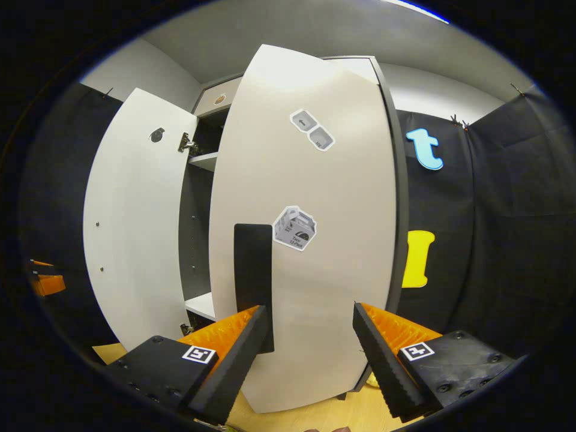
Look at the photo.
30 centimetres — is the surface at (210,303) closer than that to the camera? No
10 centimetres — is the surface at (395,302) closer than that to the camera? No
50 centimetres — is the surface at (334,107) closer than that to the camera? Yes
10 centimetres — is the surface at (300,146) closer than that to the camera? No
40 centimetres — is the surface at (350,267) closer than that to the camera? Yes
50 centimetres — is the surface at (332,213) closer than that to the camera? Yes
